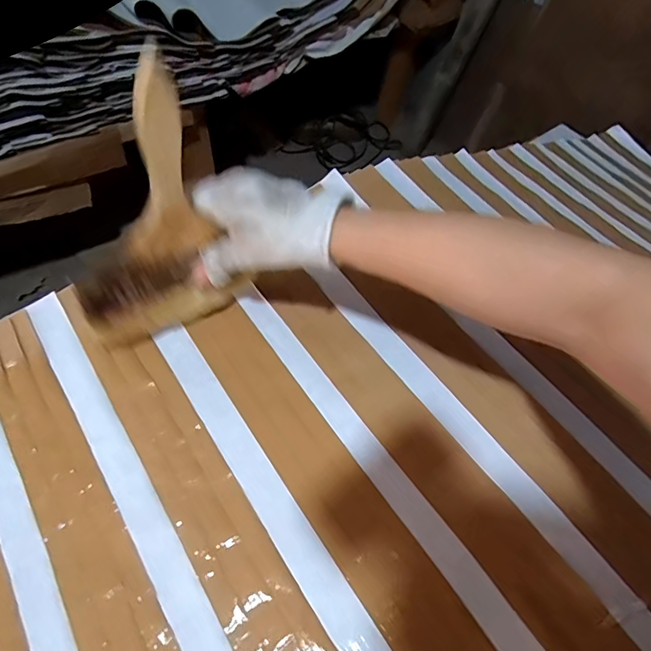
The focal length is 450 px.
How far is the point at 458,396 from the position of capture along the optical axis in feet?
1.315

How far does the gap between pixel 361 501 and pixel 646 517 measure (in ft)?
0.737

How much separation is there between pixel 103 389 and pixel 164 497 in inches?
4.19

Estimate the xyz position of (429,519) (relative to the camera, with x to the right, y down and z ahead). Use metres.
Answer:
(0.078, 0.146, 0.340)

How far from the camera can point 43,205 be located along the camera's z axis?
116.1cm

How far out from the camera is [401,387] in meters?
0.403

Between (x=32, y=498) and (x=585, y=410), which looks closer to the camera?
(x=32, y=498)

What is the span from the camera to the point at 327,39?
1359mm

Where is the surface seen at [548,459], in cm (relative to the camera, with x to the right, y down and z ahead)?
(18.4, 11.1, 37.1)

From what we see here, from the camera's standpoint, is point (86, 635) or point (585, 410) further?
point (585, 410)

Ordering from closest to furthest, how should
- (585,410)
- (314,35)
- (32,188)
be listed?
(585,410)
(32,188)
(314,35)

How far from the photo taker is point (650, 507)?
35.8 cm

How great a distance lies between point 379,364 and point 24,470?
11.57 inches

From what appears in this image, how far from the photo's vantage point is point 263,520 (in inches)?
13.10

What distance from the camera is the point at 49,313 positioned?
1.315ft

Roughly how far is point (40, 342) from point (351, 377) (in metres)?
0.271

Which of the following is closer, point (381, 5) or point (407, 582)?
point (407, 582)

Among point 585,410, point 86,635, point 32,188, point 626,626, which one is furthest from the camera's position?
point 32,188

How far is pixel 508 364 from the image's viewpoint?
0.416m

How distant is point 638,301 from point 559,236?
0.210ft

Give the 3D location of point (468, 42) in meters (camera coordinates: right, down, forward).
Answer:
(0.484, -0.955, 1.520)

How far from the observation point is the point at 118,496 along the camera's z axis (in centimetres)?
33.4

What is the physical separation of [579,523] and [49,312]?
473 mm
